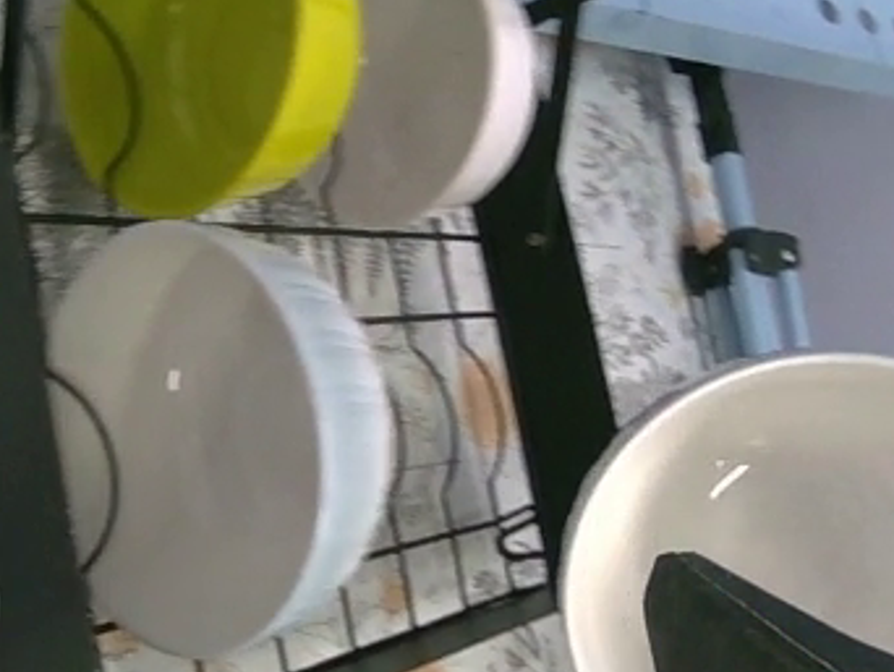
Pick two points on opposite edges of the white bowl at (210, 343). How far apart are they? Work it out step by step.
Real span ≈ 10.9 cm
Edges: (190, 227), (259, 640)
Span in the image = sqrt((259 - 190)^2 + (640 - 227)^2) = 419 px
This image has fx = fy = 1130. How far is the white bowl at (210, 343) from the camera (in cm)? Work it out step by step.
Depth = focal length * real span / span in the image = 1130 * 10.9 / 419 = 29.4 cm
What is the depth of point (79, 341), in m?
0.339
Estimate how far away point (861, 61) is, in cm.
74.5
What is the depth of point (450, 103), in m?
0.403
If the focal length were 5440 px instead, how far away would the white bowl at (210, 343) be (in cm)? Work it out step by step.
Depth = focal length * real span / span in the image = 5440 * 10.9 / 419 = 141.5 cm
